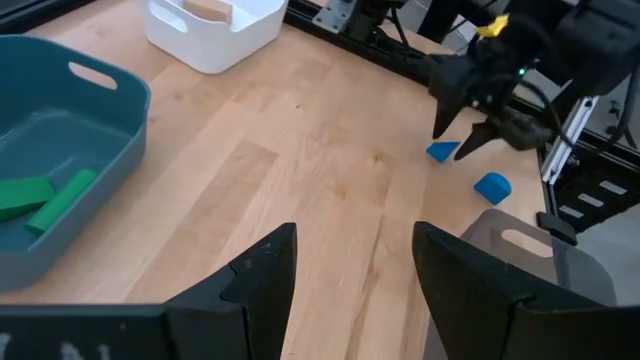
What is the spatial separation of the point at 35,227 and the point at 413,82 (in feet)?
1.755

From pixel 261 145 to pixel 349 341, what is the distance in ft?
0.765

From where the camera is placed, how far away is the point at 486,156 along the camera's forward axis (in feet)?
1.632

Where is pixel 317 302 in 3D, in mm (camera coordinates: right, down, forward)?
(-5, 110, 298)

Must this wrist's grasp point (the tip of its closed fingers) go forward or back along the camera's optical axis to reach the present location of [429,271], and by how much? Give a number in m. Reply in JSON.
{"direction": "back", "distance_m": 0.019}

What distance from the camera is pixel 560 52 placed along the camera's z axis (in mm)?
298

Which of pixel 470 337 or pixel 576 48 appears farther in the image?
pixel 576 48

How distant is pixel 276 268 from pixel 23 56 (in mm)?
362

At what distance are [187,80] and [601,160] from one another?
681mm

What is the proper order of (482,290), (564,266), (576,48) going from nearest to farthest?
(482,290) < (576,48) < (564,266)

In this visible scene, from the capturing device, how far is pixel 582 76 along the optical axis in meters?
0.290

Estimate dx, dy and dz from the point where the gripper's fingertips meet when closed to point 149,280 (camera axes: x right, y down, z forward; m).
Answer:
(-0.155, 0.063, 0.160)

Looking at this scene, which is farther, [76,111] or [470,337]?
[76,111]

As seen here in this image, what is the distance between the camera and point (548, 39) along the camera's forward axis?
303 mm

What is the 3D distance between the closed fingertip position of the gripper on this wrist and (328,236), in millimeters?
235

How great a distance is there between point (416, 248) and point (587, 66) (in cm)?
29.9

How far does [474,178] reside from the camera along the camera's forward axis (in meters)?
0.460

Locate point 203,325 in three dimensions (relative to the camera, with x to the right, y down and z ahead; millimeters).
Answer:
(-16, 19, 42)

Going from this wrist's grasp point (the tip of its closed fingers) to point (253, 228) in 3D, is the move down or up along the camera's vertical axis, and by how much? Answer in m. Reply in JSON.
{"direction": "down", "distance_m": 0.026}

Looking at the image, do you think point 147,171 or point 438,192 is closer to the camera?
point 147,171

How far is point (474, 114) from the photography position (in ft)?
1.827

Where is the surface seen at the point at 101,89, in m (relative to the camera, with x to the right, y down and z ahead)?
(-0.213, -0.090, 0.309)

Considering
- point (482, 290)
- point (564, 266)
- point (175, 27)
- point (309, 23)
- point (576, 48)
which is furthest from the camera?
point (309, 23)

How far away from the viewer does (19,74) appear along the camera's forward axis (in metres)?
0.295

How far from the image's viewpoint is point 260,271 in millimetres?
69

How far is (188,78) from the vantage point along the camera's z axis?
0.420m

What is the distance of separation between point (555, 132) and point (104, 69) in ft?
2.105
